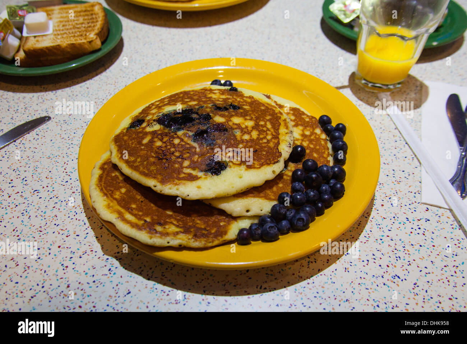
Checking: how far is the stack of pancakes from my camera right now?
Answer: 0.312 m.
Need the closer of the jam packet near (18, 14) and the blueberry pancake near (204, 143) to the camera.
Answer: The blueberry pancake.
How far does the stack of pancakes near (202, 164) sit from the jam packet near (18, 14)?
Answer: 0.392 m.
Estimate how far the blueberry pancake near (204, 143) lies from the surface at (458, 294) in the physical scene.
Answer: 0.247 m.
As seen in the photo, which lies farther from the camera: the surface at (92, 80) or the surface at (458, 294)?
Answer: The surface at (92, 80).
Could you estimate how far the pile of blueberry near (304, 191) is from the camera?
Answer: 0.316 m.
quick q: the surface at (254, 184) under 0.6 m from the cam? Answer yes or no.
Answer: Yes.
